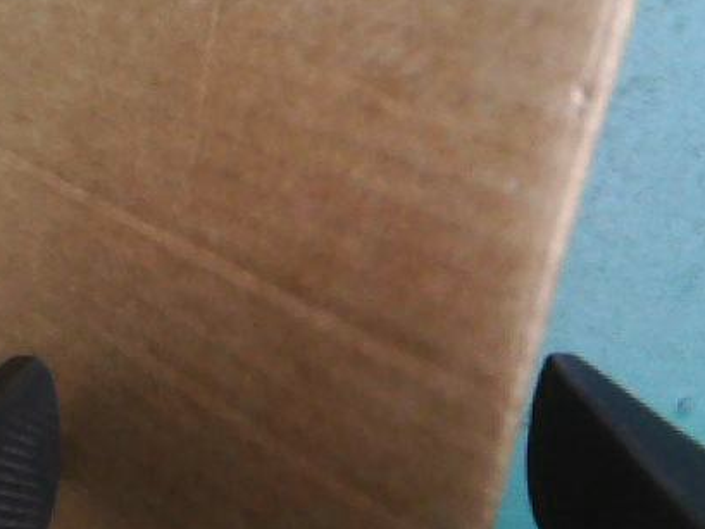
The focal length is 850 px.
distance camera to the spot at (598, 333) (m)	0.202
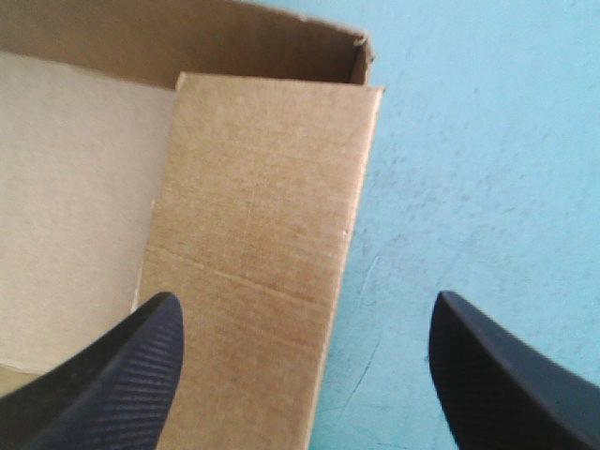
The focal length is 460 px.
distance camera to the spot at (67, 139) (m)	0.286
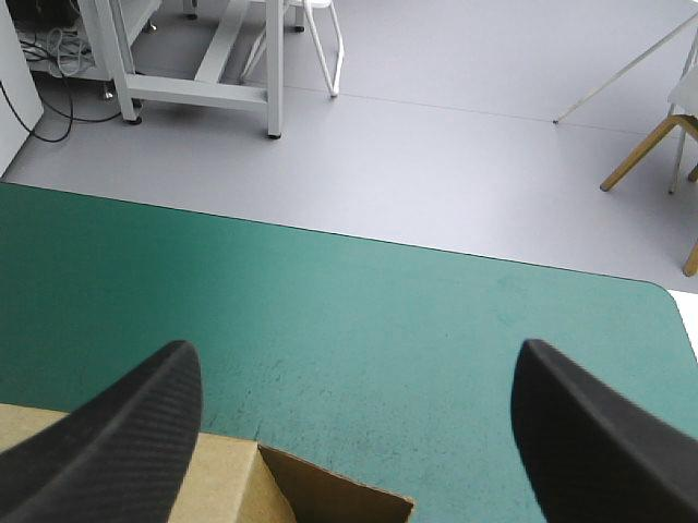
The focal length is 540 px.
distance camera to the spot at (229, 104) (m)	1.929
